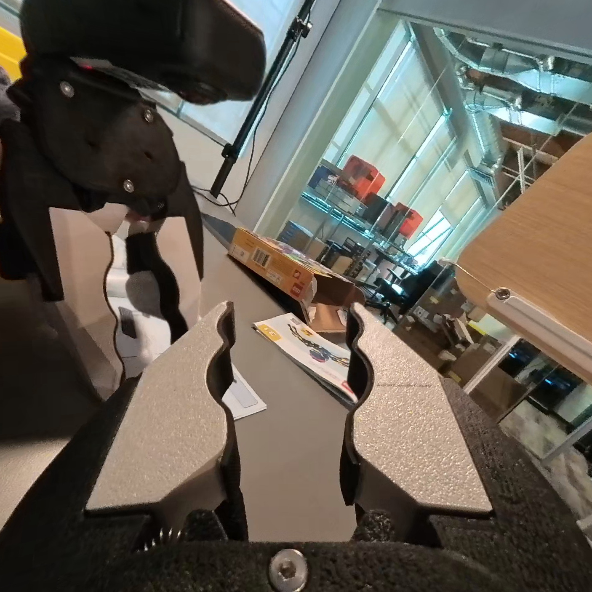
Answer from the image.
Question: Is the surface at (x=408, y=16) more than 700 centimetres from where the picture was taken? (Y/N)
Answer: N

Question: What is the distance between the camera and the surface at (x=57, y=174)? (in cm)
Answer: approximately 15.5 centimetres

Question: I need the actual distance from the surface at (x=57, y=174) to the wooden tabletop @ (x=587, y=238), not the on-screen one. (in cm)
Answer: approximately 41.0 centimetres

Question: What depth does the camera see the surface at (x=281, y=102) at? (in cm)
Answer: approximately 353.4 centimetres

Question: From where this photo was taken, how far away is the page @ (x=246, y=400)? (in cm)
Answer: approximately 24.6 centimetres

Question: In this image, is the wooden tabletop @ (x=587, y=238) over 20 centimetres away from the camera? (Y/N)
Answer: Y

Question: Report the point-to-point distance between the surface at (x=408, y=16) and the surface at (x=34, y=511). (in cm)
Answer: approximately 401.8 centimetres

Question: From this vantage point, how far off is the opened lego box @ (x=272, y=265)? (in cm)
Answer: approximately 49.1 centimetres

